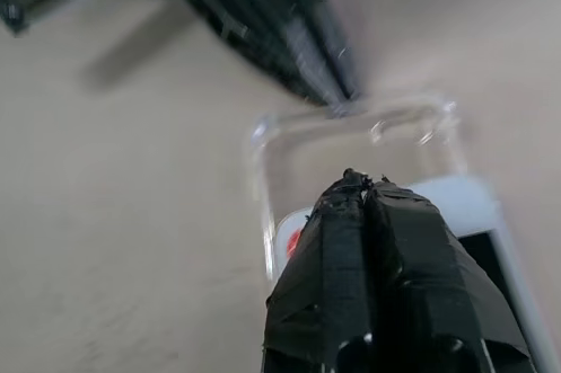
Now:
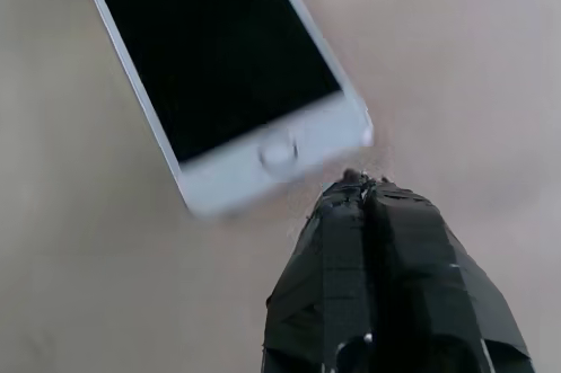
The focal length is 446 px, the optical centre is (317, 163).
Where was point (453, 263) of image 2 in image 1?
on the gripper
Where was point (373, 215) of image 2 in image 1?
on the gripper
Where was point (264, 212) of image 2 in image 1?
out of view
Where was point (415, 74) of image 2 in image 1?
out of view
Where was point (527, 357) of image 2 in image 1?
on the gripper
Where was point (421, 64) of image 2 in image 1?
out of view
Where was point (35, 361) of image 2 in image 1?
out of view
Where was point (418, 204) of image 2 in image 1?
on the gripper
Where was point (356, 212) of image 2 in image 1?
on the gripper
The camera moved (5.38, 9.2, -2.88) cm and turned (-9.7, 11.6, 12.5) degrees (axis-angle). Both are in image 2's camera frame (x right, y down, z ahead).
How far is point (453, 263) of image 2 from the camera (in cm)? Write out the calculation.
In image 1: it moves with the camera, so can't triangulate
Depth ≈ 6.4 cm
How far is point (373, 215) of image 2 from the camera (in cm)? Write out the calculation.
In image 1: it moves with the camera, so can't triangulate
Depth ≈ 7.7 cm
